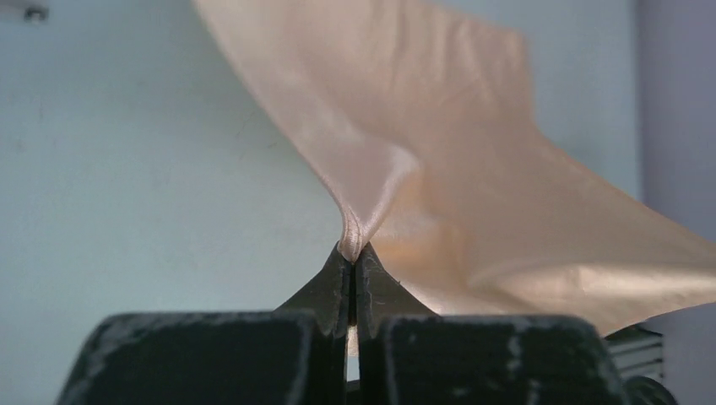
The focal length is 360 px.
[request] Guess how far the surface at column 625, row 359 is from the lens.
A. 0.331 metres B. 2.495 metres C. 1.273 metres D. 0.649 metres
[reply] D.
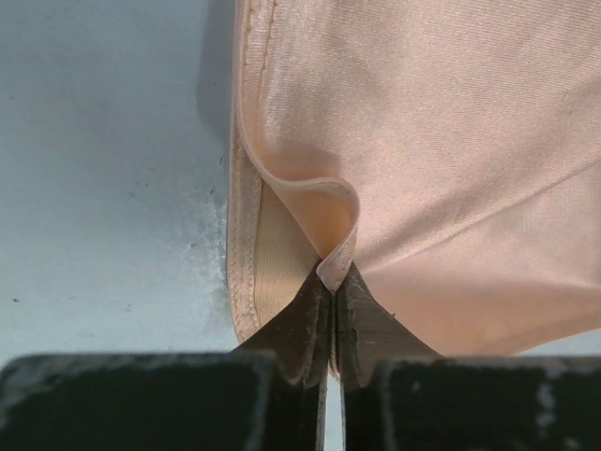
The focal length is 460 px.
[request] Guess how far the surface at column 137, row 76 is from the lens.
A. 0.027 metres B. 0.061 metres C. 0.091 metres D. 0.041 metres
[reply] C.
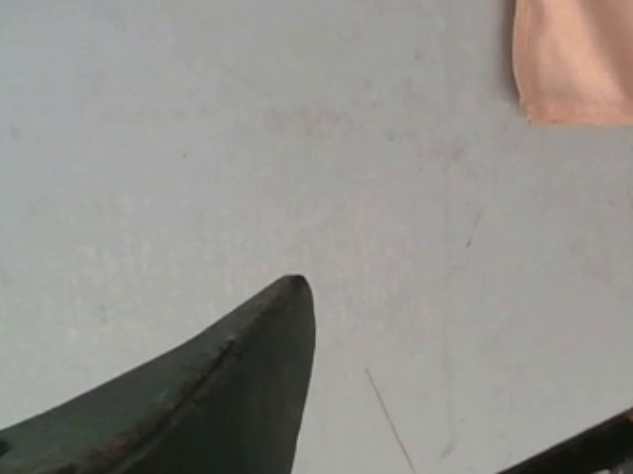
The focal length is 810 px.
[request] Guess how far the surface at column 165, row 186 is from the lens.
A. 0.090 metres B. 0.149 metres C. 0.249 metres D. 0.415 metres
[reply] C.
